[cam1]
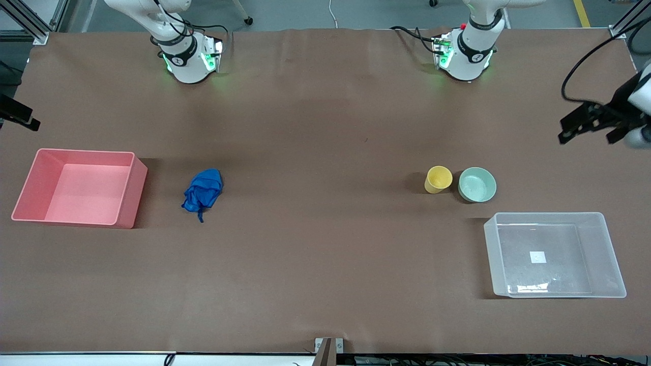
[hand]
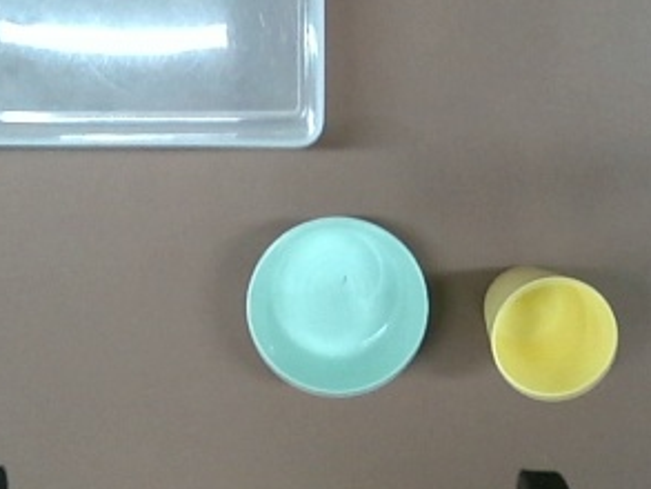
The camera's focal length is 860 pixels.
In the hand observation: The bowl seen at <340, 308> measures 12.2 cm across.
